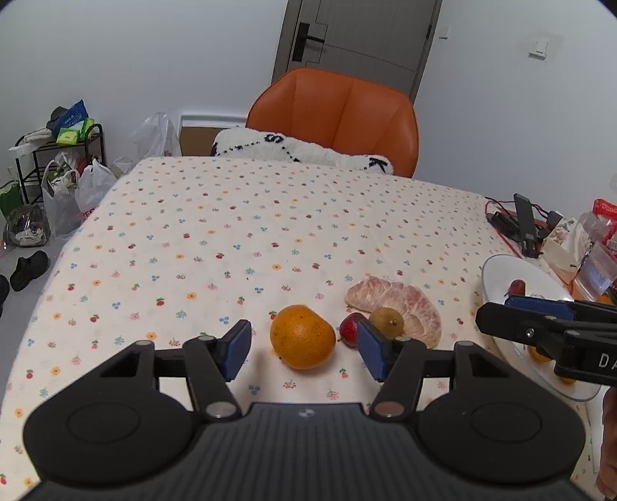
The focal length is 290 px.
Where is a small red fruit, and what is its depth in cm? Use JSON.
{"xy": [348, 329], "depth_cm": 19.6}
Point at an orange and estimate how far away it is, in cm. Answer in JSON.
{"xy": [303, 338], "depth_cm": 16.1}
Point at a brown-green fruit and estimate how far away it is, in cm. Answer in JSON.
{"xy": [386, 319], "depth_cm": 20.4}
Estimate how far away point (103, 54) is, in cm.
99.0
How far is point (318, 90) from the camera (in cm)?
72.0
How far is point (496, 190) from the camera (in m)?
1.019
